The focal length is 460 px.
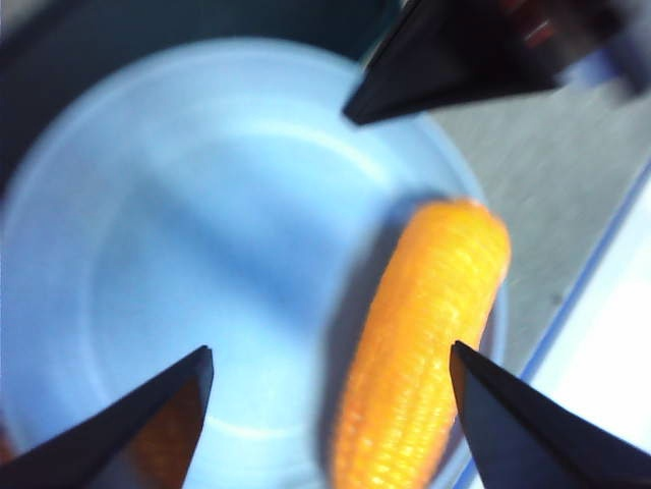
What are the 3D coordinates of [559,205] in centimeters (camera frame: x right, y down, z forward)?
(16.6, -2.9, 33.9)

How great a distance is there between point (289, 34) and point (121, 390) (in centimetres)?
23.8

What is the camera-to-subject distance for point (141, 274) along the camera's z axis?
0.727 ft

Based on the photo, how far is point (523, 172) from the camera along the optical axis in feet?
1.11

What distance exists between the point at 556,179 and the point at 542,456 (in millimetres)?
307

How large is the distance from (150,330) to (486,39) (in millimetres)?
191

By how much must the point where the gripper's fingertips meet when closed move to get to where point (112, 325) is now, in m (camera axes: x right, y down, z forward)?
(-0.102, 0.007, 0.089)

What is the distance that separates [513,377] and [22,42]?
1.059 feet

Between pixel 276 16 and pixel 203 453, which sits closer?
pixel 203 453

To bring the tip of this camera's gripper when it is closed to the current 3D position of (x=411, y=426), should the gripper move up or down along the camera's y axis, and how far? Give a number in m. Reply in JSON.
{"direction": "down", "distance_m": 0.055}

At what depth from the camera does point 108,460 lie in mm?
75

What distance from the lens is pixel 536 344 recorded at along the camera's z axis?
31.5cm

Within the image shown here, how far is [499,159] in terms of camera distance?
336mm

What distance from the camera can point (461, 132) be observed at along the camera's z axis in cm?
33.2

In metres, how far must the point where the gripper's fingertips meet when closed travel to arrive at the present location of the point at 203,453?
0.15

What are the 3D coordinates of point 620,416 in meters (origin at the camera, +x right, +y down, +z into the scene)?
(0.197, 0.117, 0.317)

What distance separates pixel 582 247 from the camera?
33.7 centimetres

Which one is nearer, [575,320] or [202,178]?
[202,178]

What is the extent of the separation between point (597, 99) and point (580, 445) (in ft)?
1.19

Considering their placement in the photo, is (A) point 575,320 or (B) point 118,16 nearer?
(B) point 118,16

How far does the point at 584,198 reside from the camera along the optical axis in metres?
0.34

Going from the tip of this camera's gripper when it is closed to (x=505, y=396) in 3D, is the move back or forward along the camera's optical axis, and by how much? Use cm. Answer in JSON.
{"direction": "back", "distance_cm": 3.2}

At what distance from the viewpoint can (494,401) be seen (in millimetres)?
93

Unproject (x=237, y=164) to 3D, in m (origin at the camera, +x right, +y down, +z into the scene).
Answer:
(-0.051, -0.043, 0.247)

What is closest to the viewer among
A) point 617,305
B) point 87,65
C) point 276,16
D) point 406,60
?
point 406,60

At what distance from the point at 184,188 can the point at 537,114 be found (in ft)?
0.87

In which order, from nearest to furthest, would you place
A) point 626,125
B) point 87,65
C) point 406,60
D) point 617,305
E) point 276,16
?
point 406,60
point 87,65
point 276,16
point 617,305
point 626,125
